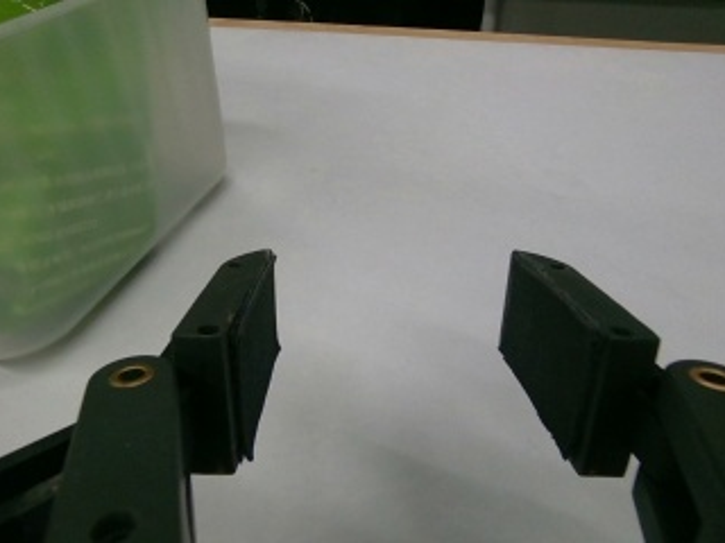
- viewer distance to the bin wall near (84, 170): 14.4 centimetres
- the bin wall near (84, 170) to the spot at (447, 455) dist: 13.2 centimetres
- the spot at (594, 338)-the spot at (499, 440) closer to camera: the spot at (594, 338)
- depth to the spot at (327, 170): 23.0 centimetres
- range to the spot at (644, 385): 7.4 centimetres
